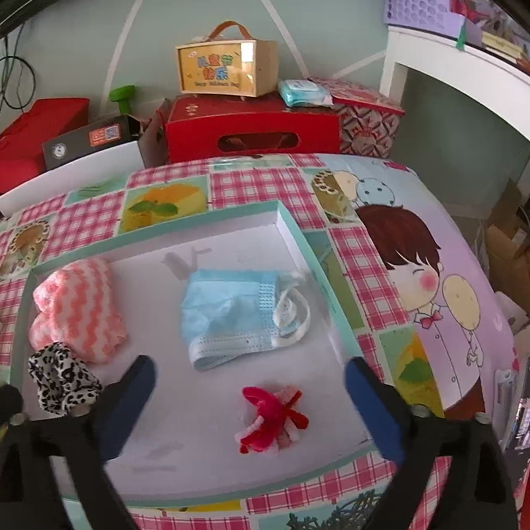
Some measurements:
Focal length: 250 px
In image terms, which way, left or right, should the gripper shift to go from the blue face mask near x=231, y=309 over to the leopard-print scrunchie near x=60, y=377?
left
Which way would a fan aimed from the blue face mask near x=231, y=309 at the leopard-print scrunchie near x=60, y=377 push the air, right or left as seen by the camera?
left
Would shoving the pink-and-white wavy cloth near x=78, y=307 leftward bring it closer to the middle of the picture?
no
